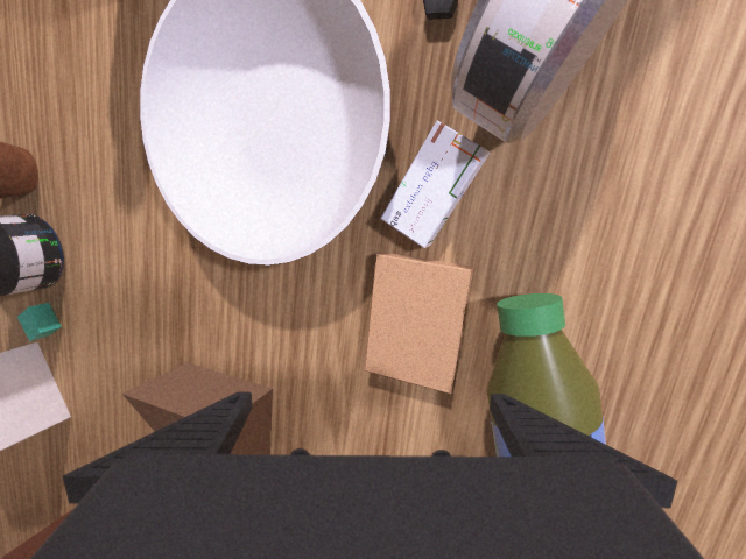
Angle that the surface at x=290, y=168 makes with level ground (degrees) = 0
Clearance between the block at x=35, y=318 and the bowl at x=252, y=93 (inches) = 8.7
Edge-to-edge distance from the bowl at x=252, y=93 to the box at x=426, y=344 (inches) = 1.1
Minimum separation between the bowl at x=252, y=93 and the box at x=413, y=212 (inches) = 0.6
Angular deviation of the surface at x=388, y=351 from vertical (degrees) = 90
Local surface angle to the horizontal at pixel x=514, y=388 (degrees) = 37
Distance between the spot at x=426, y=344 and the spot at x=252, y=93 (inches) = 7.5
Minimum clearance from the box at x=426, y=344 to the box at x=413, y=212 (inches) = 0.3
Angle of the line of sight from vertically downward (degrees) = 24
